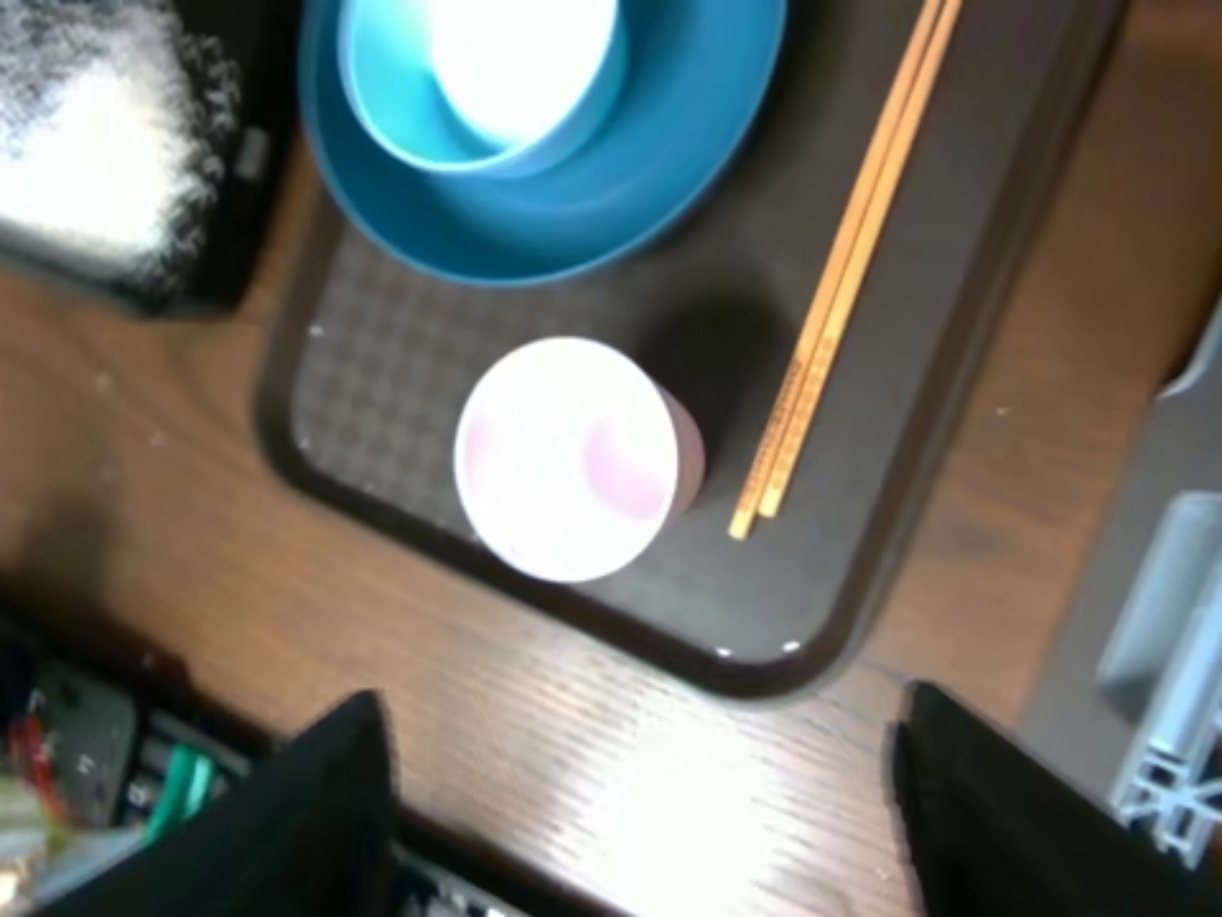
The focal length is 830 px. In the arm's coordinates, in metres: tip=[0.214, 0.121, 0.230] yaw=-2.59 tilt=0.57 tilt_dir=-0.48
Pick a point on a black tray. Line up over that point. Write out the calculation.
Black tray: at (742, 615)
Going straight down, the gripper lands at: (823, 576)
Error right in the picture ~ -0.032 m
Error up in the picture ~ -0.016 m
Picture right, in the arm's axes = (cos(yaw), sin(yaw)) = (cos(-2.59), sin(-2.59)) = (-0.852, -0.524)
Picture up, in the arm's axes = (-sin(yaw), cos(yaw)) = (0.524, -0.852)
Move = error right * picture right + error up * picture up = -0.032 * (-0.852, -0.524) + (-0.016) * (0.524, -0.852) = (0.019, 0.030) m
New position = tip + move = (0.214, 0.121) + (0.019, 0.030) = (0.233, 0.151) m
Distance to move = sqrt(0.019**2 + 0.030**2) = 0.036 m
Lined up before moving (within 0.02 m)? 0.036 >= 0.02, so no
